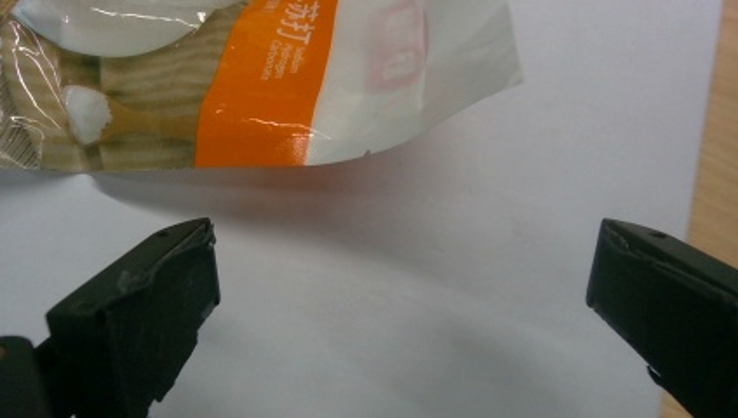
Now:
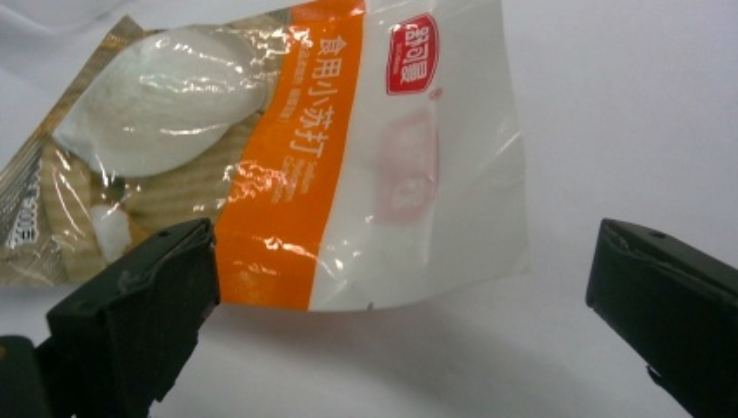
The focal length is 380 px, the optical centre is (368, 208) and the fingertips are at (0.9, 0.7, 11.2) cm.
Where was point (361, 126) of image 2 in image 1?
[348, 16]
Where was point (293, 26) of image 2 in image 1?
out of view
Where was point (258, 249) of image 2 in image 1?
[249, 120]
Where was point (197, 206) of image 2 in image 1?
[183, 85]
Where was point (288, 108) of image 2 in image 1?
[272, 2]
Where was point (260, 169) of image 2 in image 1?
[247, 51]
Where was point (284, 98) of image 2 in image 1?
out of view
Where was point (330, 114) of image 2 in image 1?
[316, 8]
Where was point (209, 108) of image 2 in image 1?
[186, 1]
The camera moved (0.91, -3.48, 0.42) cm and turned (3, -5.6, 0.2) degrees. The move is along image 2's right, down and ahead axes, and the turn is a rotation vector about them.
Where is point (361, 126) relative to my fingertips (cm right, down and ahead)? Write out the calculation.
Match in image 1: (348, 16)
Lens distortion: small
Corrected for the turn = (348, 16) rotated by (-3, 5.6, -0.2) degrees = (385, 40)
Disparity in y = 40 - 126 = -86 px
Pixels from centre = 40 - 208 = -168 px
Depth = (focal length * move down - pixels from centre * move ahead) / disparity = (380 * (-3.48) - (-168) * 0.42) / (-86) = (-1322.4 - (-70.56)) / (-86) = -1251.84 / (-86) = 14.6 cm
Right of the camera = (x - centre x) * depth / focal length = (361 - 368) * 14.6 / 380 = -0.3 cm
Down from the camera = (y - centre y) * depth / focal length = (126 - 208) * 14.6 / 380 = -3.2 cm
Offset = (right, down, depth) - fingertips = (-0.3, -3.2, 14.6) - (0.9, 0.7, 11.2) = (-1.2, -3.9, 3.4) cm
Is that point where the fingertips would close? no
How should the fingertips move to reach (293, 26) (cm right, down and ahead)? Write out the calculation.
Match in image 1: out of view, so can't triangulate
Depth by eye ≈ 18.1 cm
Right of the camera = (x - centre x) * depth / focal length = (293 - 368) * 18.1 / 380 = -3.6 cm
Down from the camera = (y - centre y) * depth / focal length = (26 - 208) * 18.1 / 380 = -8.7 cm
Offset = (right, down, depth) - fingertips = (-3.6, -8.7, 18.1) - (0.9, 0.7, 11.2) = (-4.5, -9.4, 6.9) cm
Is that point where the fingertips would close? no
